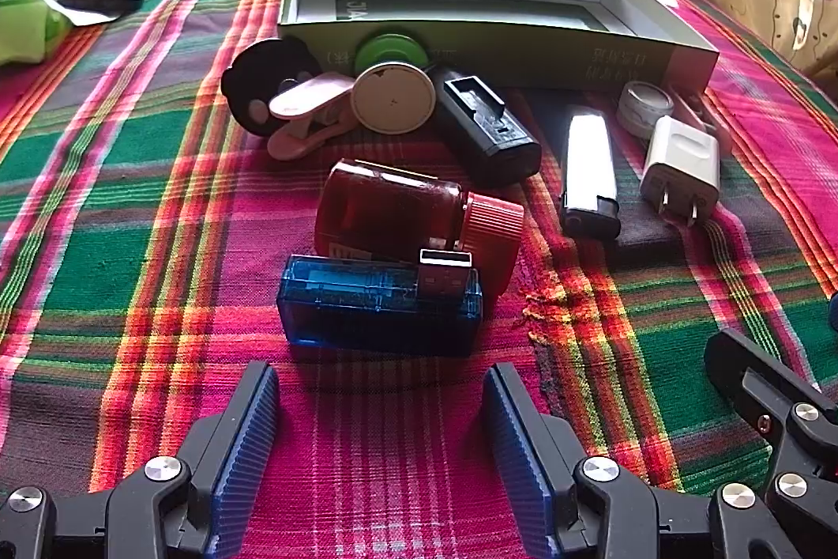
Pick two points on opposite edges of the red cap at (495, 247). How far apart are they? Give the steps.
True size: about 1.6 cm
Edges: (460, 241), (517, 252)
Apparent size = sqrt((517 - 460)^2 + (252 - 241)^2) = 58 px
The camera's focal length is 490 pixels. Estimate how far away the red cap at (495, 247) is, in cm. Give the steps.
Distance = focal length * true size / apparent size = 490 * 1.6 / 58 = 13.5 cm
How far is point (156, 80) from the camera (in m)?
0.241
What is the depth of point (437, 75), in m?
0.196
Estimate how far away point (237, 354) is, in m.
0.133
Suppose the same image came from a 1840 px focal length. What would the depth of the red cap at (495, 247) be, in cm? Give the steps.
Distance = focal length * true size / apparent size = 1840 * 1.6 / 58 = 50.8 cm
